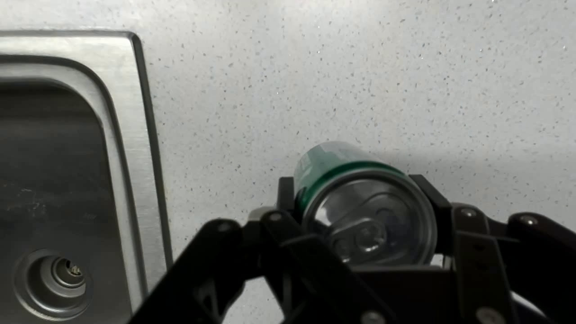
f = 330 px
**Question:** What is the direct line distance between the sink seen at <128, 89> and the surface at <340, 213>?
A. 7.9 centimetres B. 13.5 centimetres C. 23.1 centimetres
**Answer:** C

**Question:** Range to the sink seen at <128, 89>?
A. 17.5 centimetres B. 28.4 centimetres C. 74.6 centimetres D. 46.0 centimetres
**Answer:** B

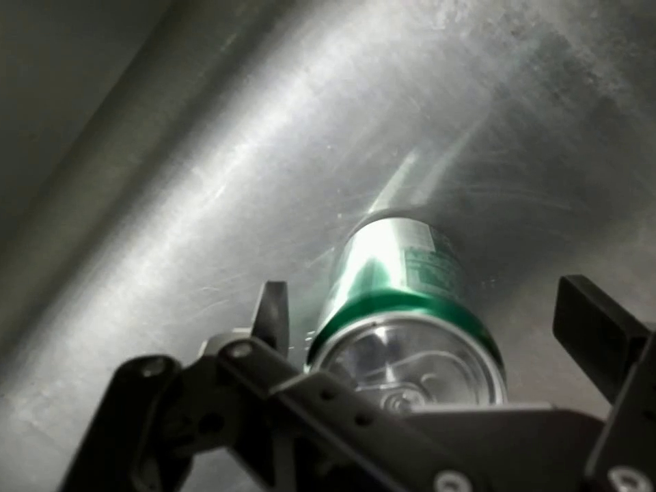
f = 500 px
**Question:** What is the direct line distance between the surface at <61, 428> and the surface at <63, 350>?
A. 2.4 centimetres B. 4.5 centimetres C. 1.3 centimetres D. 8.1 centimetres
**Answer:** B

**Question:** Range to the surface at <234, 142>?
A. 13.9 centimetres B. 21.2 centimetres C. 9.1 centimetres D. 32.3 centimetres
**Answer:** B

